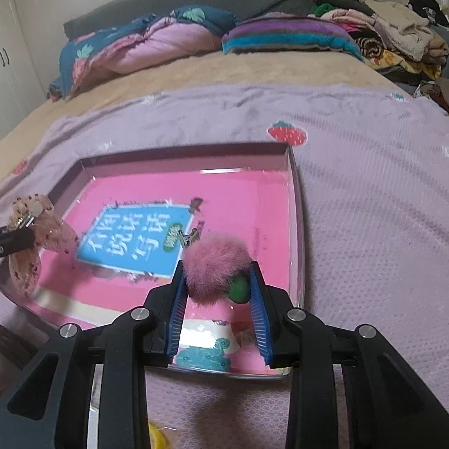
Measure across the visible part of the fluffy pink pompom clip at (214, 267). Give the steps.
Real size ≈ 2.7 cm
Edge pixels: (188, 247), (231, 280)
Size in the image = √((231 − 188)² + (280 − 247)²) = 54 px
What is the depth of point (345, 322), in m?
0.14
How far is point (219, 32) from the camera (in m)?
0.94
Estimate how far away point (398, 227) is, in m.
0.18
